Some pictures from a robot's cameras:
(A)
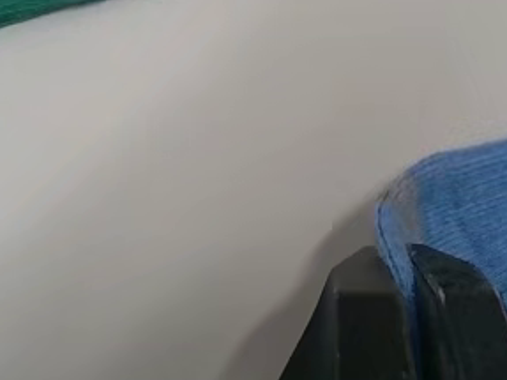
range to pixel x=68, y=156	12.0 cm
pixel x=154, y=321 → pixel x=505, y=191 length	5.8 cm
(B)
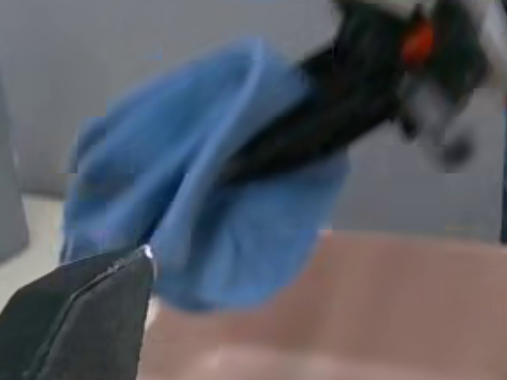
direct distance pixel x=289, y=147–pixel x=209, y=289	5.8 cm
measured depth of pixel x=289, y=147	25.0 cm
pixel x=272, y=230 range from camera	26.0 cm
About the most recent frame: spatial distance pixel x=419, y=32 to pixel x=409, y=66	1.3 cm
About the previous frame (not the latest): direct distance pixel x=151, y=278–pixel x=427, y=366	5.3 cm
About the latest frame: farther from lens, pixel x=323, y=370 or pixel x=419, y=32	Pixel x=323, y=370
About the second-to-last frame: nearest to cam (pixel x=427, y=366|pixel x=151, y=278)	Pixel x=427, y=366
